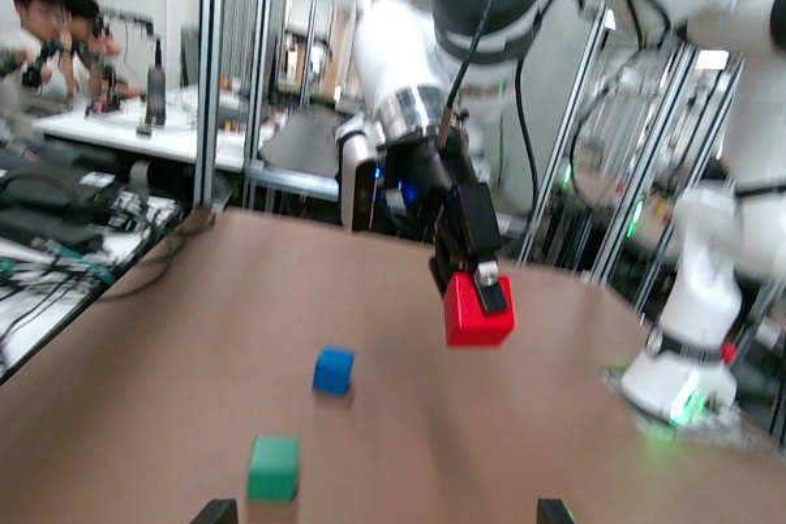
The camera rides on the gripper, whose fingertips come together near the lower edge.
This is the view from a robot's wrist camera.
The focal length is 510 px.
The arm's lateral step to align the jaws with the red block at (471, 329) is 6 cm to the right.
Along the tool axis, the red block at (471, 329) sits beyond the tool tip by 32 cm.
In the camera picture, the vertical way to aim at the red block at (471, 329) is up.
